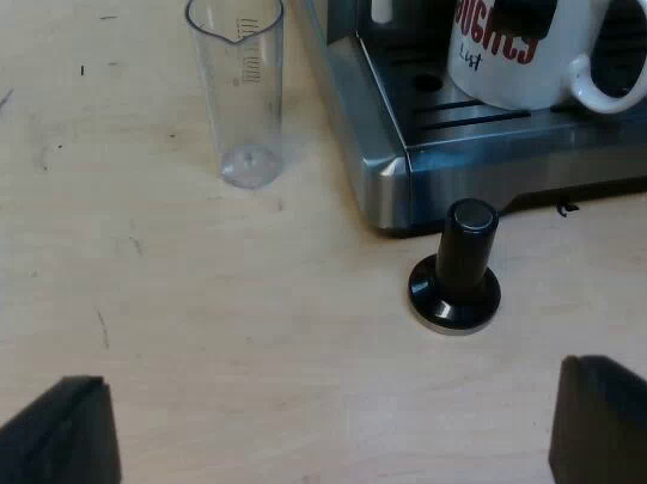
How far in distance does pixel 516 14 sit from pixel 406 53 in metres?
0.210

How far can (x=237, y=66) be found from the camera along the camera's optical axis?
378 millimetres

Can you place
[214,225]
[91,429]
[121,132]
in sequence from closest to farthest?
[91,429]
[214,225]
[121,132]

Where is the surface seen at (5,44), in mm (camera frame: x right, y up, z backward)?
(-239, 148, -549)

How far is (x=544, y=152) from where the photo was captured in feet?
1.324

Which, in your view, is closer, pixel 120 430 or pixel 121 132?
pixel 120 430

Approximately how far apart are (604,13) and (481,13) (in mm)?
62

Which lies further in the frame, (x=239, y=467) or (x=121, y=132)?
(x=121, y=132)

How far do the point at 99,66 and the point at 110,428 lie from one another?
0.465 meters

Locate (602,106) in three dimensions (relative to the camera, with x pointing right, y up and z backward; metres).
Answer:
(0.150, 0.073, -0.397)

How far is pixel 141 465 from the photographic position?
33.5 cm

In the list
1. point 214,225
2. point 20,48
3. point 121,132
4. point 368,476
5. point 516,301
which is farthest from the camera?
point 20,48

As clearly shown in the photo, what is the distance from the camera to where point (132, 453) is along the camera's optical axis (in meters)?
0.339

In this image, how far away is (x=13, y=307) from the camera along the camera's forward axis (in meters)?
0.392

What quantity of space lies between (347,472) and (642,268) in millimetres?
210

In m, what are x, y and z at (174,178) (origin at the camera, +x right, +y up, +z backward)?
(-0.094, 0.040, -0.458)

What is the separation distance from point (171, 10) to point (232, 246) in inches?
10.06

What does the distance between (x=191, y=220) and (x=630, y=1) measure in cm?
32.7

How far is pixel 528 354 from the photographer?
0.378 metres

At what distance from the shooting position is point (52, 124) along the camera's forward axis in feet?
1.608

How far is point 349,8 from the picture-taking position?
457 mm

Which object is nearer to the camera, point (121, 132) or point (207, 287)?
point (207, 287)

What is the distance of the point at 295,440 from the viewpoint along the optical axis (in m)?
0.344
